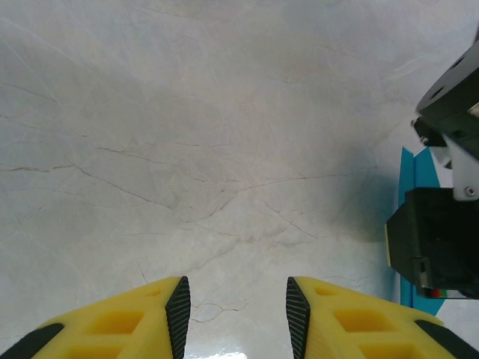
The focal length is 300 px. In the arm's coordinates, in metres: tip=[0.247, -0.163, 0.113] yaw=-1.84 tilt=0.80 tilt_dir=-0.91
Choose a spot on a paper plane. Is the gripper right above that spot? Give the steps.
Paper plane: pixel (408, 179)
Going straight down, the gripper lands at: (151, 262)
Gap right in the picture: about 0.196 m
Gap up in the picture: about 0.058 m
Picture right, in the arm's axes = (cos(yaw), sin(yaw)) = (cos(-1.84), sin(-1.84)) = (-0.266, -0.964)
Picture up, in the arm's axes = (-sin(yaw), cos(yaw)) = (0.964, -0.266)
Move = gap right * picture right + gap up * picture up = 0.196 * (-0.266, -0.964) + 0.058 * (0.964, -0.266) = (0.004, -0.204) m
Target = tip + move = (0.247, -0.163) + (0.004, -0.204) = (0.251, -0.367) m
Distance to move = sqrt(0.004^2 + (-0.204)^2) = 0.204 m
Lined up (within 0.02 m)? 0.204 >= 0.02, so no
